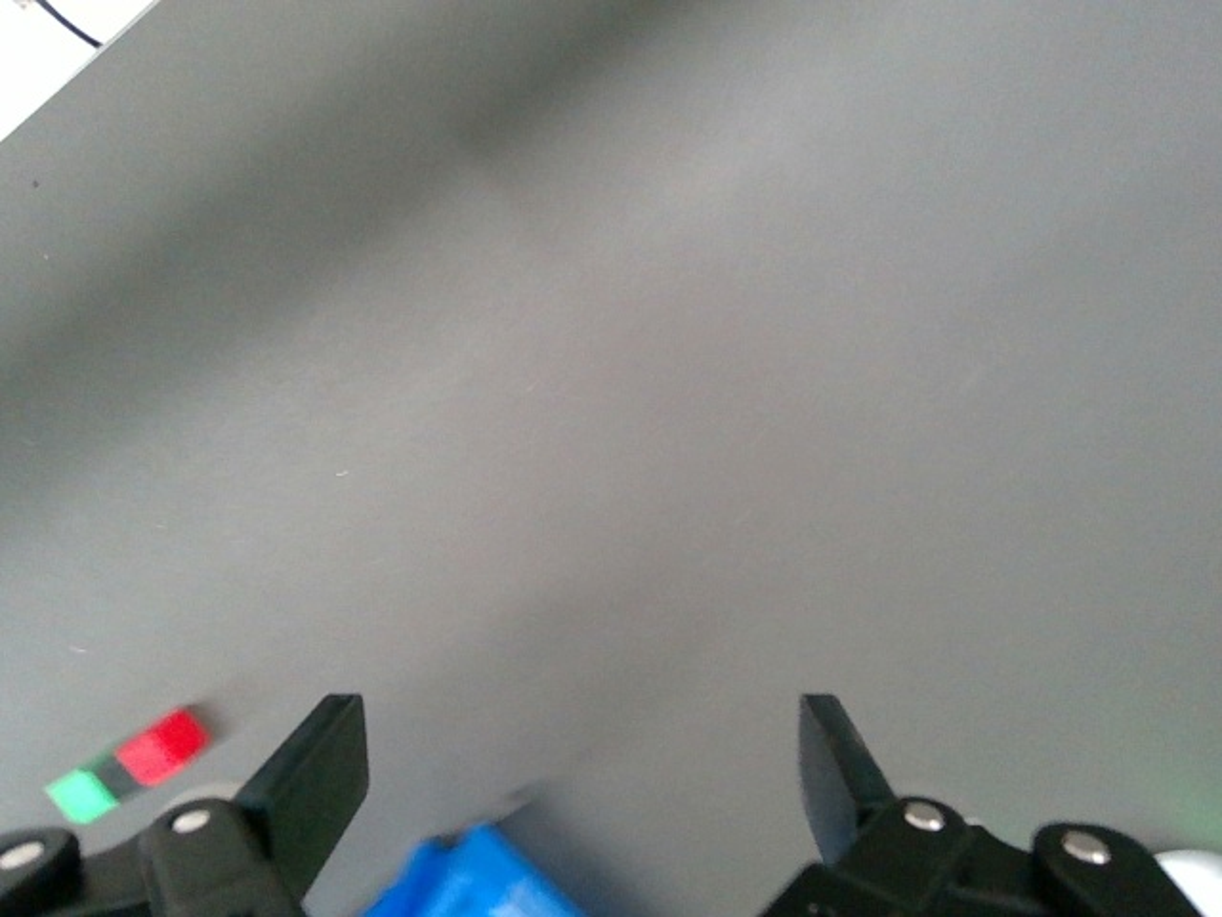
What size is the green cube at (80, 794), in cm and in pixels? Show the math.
Physical size ≈ 4.1 cm
Endpoints: (65, 776), (98, 816)
Size in pixels = sqrt((98 - 65)^2 + (816 - 776)^2) = 52 px
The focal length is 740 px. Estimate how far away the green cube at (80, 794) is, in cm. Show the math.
Distance = focal length * physical size / size in pixels = 740 * 4.1 / 52 = 58.3 cm
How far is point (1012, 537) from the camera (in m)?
0.534
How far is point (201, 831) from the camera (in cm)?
10.3
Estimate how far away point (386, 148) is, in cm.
48.8
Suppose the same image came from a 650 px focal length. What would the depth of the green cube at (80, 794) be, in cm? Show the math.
Distance = focal length * physical size / size in pixels = 650 * 4.1 / 52 = 51.2 cm
